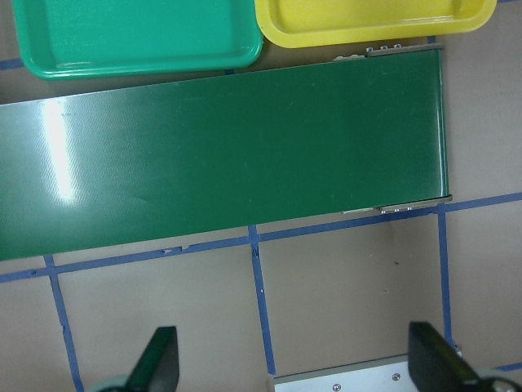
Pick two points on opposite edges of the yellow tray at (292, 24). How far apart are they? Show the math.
Real size ~ 24.6 cm
Opposite edges: (258, 23), (484, 23)
Size in pixels = 484 - 258 = 226 px
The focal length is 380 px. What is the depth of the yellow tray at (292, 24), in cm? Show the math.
Depth = focal length * real size / size in pixels = 380 * 24.6 / 226 = 41.4 cm
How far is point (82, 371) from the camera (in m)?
0.480
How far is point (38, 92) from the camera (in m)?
0.421
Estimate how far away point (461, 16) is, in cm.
42.4
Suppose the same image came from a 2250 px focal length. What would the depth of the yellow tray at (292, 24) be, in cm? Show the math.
Depth = focal length * real size / size in pixels = 2250 * 24.6 / 226 = 244.9 cm
